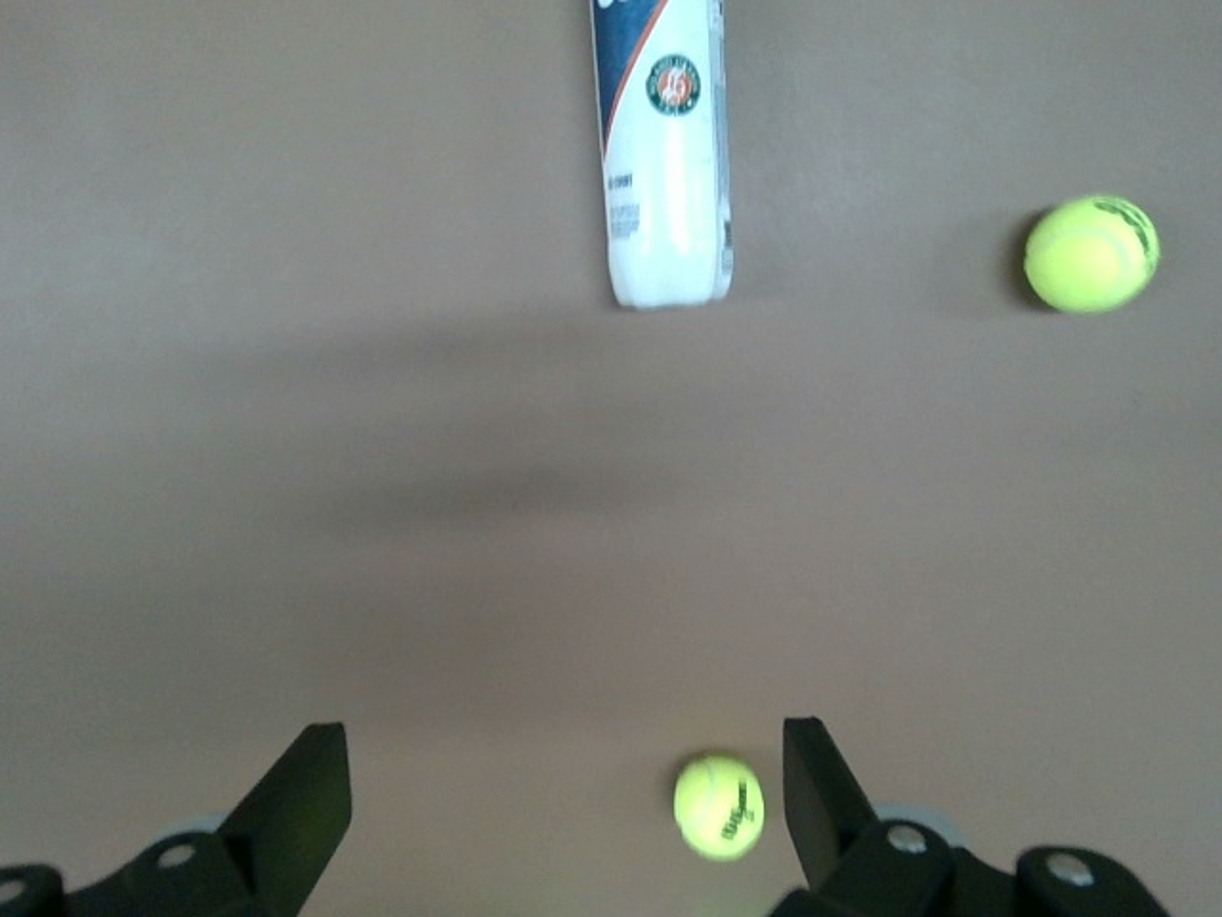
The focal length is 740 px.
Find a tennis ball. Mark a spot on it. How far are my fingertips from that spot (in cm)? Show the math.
Where the fingertips would meet: at (567, 730), depth ≈ 16.4 cm
Tennis ball: at (1093, 253), depth ≈ 41.8 cm
Ahead = object depth - fingertip depth = 41.8 - 16.4 = 25.4 cm
Right of the fingertips ≈ 28.3 cm
Down from the fingertips ≈ -17.9 cm
Distance = √(ahead² + right² + down²) = √(25.4² + 28.3² + (-17.9)²) = 42.0 cm
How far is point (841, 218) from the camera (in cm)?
47.1
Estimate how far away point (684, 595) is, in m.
0.549
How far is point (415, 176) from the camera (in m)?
0.476
